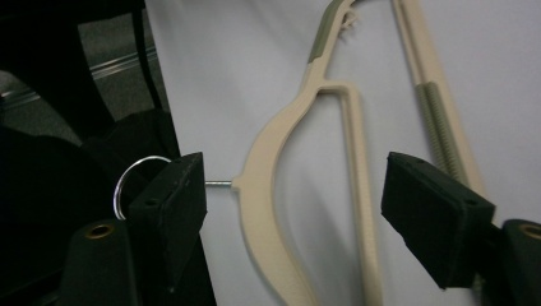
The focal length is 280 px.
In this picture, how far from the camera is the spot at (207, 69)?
The z-distance from the camera to the spot at (207, 69) is 227 millimeters.
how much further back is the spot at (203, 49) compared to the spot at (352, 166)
The additional distance from the camera to the spot at (203, 49), beyond the spot at (352, 166), is 72 millimeters.
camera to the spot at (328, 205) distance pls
Seen from the camera, the spot at (328, 205) lies at a depth of 158 millimeters.
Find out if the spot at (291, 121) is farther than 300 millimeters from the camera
No.
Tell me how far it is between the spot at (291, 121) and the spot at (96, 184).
distance from the spot at (291, 121) to the spot at (96, 184) is roughly 169 millimeters
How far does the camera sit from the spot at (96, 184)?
The camera depth at the spot at (96, 184) is 227 millimeters.
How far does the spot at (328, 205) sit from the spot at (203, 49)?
Between the spot at (203, 49) and the spot at (328, 205), the distance is 173 millimeters.
